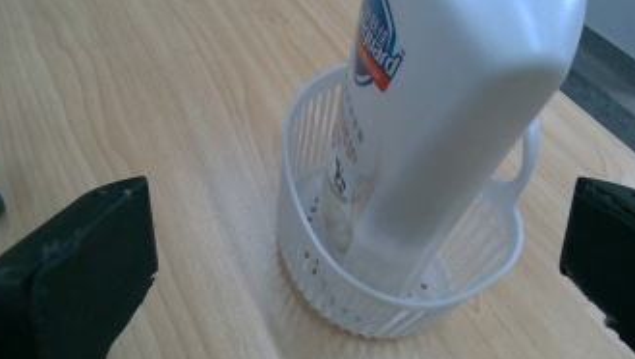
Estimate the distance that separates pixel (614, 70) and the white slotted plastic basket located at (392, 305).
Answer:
It's about 66.0 inches.
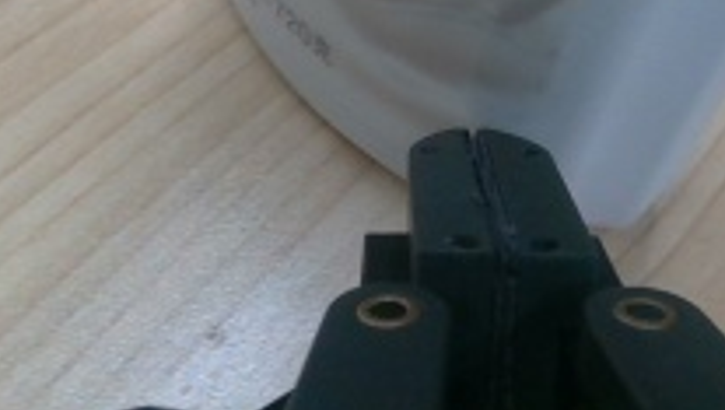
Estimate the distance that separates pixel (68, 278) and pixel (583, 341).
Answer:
It's about 3.4 inches.
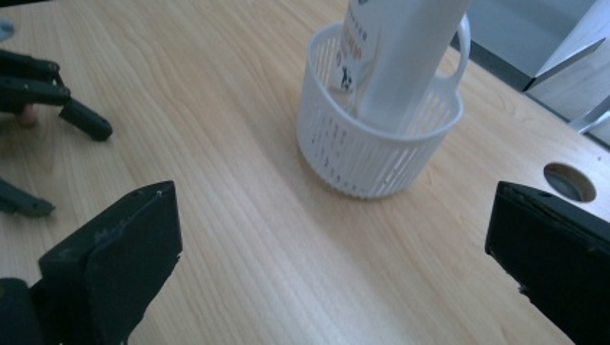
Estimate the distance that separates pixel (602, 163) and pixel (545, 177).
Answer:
It's about 2.9 inches.
